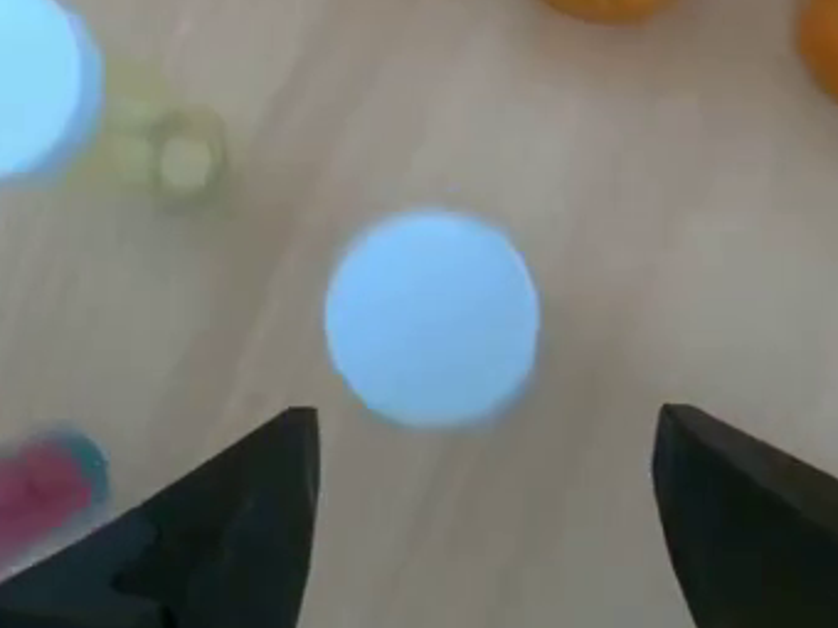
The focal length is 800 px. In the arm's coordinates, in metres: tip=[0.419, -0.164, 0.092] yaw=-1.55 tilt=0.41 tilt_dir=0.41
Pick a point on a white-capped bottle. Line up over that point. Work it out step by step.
White-capped bottle: at (432, 318)
Going straight down, the gripper lands at: (508, 399)
Gap right in the image ≈ -0.006 m
Gap up in the image ≈ 0.016 m
Image right, in the arm's axes = (cos(yaw), sin(yaw)) = (cos(-1.55), sin(-1.55)) = (0.021, -1.000)
Image up, in the arm's axes = (-sin(yaw), cos(yaw)) = (1.000, 0.021)
Move = gap right × image right + gap up × image up = -0.006 × (0.021, -1.000) + 0.016 × (1.000, 0.021) = (0.016, 0.006) m
Target = tip + move = (0.419, -0.164) + (0.016, 0.006) = (0.435, -0.158) m
Length of the move = √(0.016² + 0.006²) = 0.017 m
Lined up already (within 0.02 m)? 0.017 < 0.02, so yes
